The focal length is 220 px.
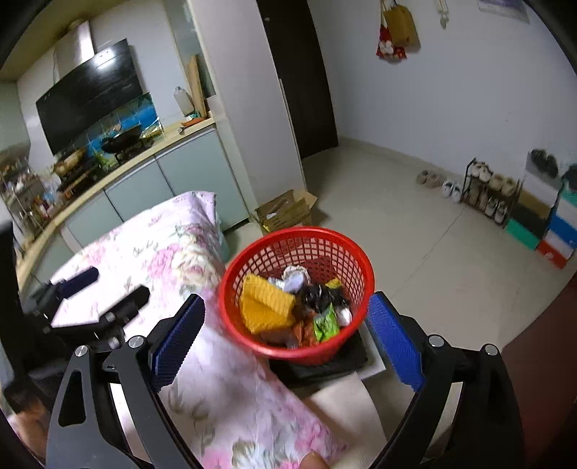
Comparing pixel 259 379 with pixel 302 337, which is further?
pixel 302 337

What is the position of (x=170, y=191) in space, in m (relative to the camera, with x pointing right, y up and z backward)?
(-0.676, 0.265, -1.147)

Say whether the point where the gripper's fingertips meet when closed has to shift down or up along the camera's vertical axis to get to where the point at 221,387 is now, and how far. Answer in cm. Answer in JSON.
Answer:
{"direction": "down", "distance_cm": 11.4}

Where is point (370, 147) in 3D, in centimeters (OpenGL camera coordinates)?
(85.0, 90.9, -201.0)

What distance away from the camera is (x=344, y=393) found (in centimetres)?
23.9

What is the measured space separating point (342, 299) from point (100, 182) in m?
1.307

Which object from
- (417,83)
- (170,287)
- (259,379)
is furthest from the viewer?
(417,83)

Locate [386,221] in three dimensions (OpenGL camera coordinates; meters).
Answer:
(0.615, 0.094, -1.263)

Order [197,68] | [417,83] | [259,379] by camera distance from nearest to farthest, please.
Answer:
[259,379]
[197,68]
[417,83]

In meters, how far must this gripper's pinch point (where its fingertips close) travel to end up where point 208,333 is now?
0.153

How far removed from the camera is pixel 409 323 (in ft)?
0.259

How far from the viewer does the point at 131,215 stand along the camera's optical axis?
1.068m

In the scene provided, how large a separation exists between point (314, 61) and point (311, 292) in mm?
2284

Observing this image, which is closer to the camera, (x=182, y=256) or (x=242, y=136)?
(x=182, y=256)

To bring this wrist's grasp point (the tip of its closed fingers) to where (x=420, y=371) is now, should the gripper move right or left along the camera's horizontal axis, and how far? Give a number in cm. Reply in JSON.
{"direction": "right", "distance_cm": 4.6}

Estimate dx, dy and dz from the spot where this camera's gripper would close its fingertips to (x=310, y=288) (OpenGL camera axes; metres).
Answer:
(0.036, -0.042, -0.200)

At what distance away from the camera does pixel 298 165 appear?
1210mm

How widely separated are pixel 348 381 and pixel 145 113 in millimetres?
1874

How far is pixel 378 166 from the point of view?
5.872 ft

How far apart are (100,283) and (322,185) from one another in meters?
1.626

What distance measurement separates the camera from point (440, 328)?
2.340 feet

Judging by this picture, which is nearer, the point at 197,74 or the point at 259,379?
the point at 259,379

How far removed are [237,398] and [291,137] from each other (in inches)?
45.35

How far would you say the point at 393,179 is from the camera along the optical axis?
5.188ft

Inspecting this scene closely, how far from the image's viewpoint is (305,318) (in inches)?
12.84

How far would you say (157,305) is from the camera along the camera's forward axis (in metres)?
0.275

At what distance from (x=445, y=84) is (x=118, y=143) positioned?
2181 millimetres
